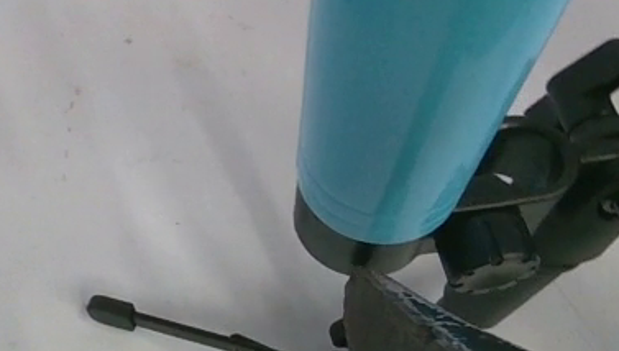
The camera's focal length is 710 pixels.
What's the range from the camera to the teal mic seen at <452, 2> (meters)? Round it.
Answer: roughly 0.10m
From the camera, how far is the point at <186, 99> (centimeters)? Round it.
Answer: roughly 39cm
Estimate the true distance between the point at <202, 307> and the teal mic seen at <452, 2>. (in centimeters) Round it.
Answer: roughly 25cm
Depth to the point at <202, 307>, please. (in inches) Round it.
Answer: roughly 13in
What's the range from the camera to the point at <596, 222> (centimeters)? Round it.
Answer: roughly 16cm
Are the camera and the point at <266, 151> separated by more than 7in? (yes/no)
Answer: yes
